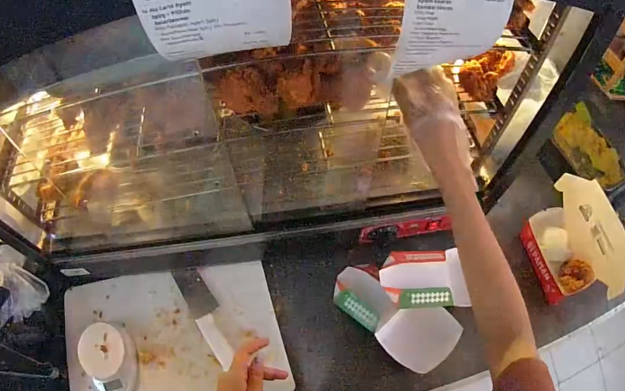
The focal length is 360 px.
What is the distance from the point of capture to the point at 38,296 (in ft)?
1.705

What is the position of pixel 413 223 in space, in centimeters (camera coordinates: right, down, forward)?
(17.6, 4.8, 60.9)

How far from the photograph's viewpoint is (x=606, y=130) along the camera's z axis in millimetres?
746

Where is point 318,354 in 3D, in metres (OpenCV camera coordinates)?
(0.010, 0.274, 0.577)

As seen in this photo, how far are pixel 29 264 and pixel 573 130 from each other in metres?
1.309

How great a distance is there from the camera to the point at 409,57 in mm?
240

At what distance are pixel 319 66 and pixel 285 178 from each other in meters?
0.228

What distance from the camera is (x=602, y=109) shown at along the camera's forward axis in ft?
2.484

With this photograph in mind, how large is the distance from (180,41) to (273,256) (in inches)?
20.40

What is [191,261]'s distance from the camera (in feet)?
2.132

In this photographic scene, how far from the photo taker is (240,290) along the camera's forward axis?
0.622 meters

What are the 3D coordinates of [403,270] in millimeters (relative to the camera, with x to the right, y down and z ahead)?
(155, 127, 590)

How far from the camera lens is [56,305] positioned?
54.3 cm

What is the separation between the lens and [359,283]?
0.616m

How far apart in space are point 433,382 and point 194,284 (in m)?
0.463

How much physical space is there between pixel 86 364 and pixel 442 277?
0.654 meters

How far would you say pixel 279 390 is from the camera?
51.8cm
